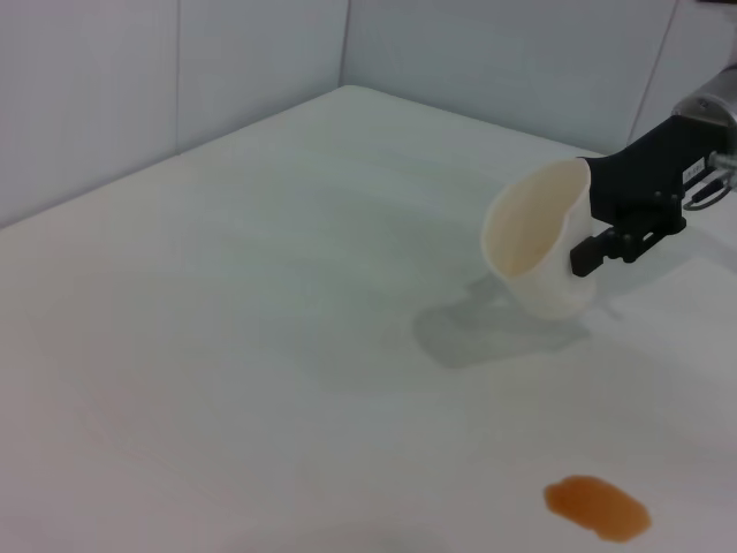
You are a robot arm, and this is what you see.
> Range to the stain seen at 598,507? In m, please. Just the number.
0.359
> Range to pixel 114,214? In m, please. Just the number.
0.534
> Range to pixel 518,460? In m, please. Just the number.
0.379
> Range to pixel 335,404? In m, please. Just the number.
0.391
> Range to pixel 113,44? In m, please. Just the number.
0.548
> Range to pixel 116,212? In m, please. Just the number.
0.538
